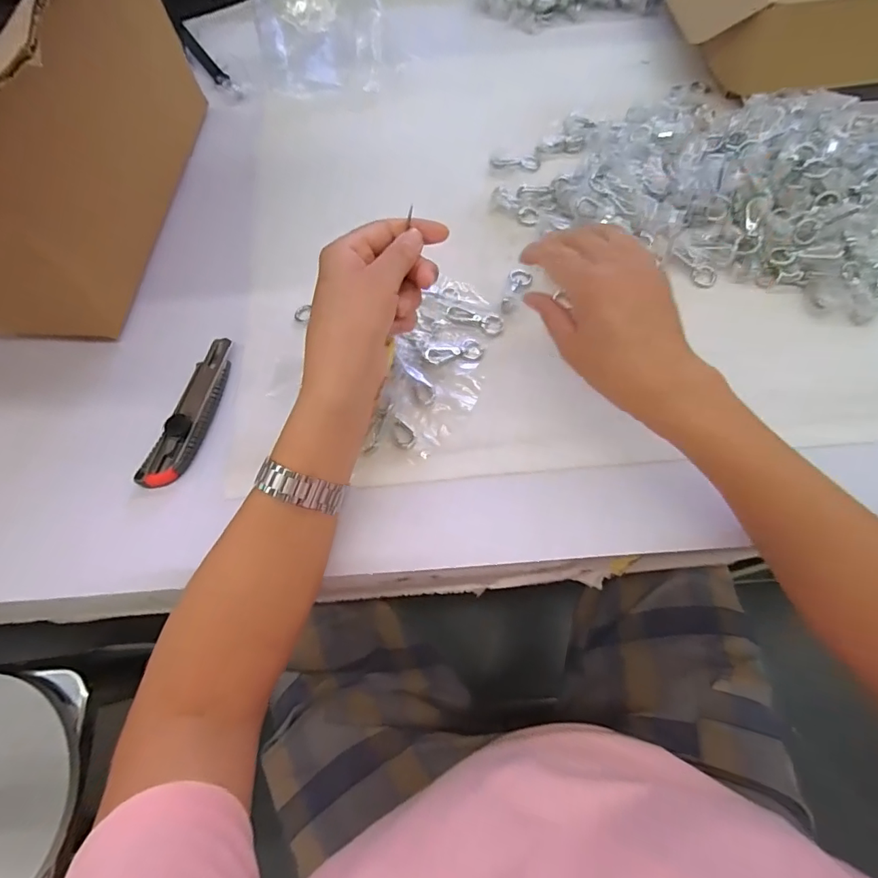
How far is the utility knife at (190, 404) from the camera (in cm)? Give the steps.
Edge pixels: (231, 340), (148, 488)
Physical span across the view ~ 15.5 cm
Span in pixels = sqrt((231 - 148)**2 + (488 - 340)**2) = 170 px
Focal length ~ 490 px
Depth = focal length * physical span / span in pixels = 490 * 15.5 / 170 = 44.7 cm
